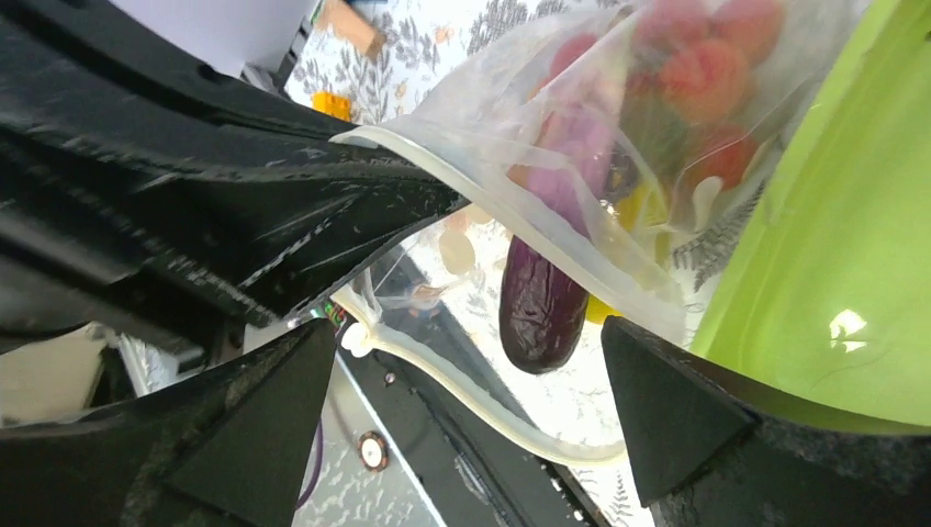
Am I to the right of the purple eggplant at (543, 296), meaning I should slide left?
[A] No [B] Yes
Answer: A
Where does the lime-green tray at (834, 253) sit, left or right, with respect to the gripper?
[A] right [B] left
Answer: A
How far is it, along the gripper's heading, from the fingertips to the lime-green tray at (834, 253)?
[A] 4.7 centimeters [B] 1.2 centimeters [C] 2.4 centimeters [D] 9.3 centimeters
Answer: D
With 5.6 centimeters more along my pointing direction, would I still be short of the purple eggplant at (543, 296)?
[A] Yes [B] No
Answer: B
